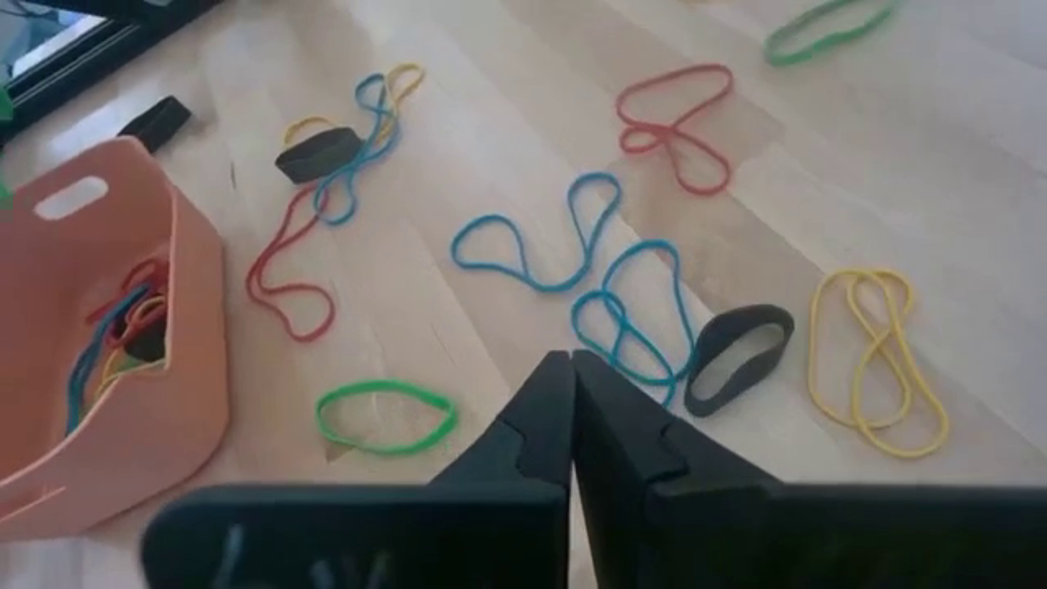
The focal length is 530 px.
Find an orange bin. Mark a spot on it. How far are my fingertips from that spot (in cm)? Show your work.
Where the fingertips would meet: at (573, 383), depth ≈ 10.9 cm
Orange bin: at (82, 475), depth ≈ 23.1 cm
Ahead = object depth - fingertip depth = 23.1 - 10.9 = 12.2 cm
Right of the fingertips ≈ -20.4 cm
Down from the fingertips ≈ 6.2 cm
Straight-line distance = √(ahead² + right² + down²) = √(12.2² + (-20.4)² + 6.2²) = 24.6 cm
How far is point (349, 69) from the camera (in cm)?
41.6
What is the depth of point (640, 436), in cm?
7.1
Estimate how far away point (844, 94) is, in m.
0.265
